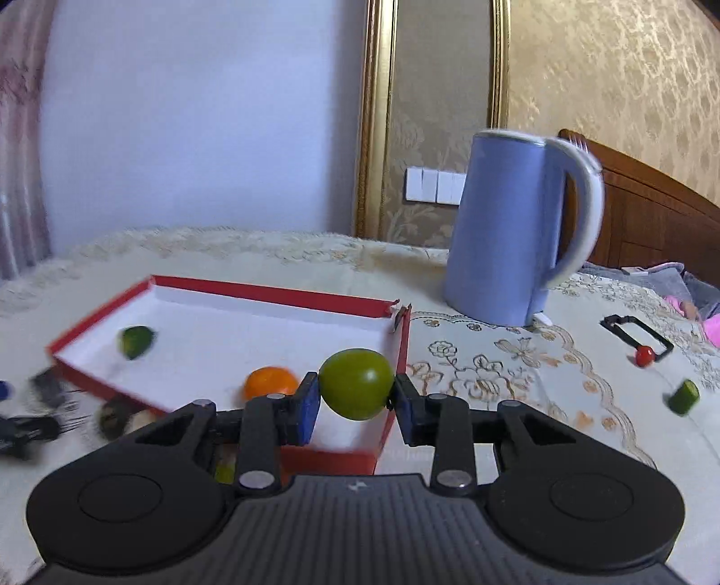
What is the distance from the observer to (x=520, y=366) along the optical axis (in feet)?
1.017

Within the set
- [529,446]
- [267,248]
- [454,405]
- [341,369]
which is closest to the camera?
[529,446]

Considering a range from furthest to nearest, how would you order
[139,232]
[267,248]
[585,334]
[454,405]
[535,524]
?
[139,232] → [267,248] → [585,334] → [454,405] → [535,524]

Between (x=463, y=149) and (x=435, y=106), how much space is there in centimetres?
14.2

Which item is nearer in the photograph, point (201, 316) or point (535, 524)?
point (535, 524)

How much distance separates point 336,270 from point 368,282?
6.0cm

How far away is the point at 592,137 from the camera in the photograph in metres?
0.848

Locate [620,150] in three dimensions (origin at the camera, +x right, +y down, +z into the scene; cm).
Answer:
(97.0, -55.6, 86.2)

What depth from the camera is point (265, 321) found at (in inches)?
13.99

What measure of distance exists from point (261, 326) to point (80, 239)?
1.119 meters

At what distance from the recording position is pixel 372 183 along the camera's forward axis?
846mm

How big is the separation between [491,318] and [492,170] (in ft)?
0.578

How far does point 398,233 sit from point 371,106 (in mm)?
356

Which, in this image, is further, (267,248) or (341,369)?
(267,248)

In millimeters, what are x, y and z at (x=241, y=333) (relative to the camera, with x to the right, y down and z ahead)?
(-119, 33, 333)

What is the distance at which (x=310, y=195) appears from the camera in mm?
949

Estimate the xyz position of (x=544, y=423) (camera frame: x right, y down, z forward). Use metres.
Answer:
(0.050, 0.032, 0.075)

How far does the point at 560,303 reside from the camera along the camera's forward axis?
46.2cm

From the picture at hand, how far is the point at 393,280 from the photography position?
19.44 inches

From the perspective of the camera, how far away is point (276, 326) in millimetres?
350

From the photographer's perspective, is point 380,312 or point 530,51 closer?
point 380,312

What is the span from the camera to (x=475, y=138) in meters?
0.359

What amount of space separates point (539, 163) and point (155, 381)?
1.464 ft
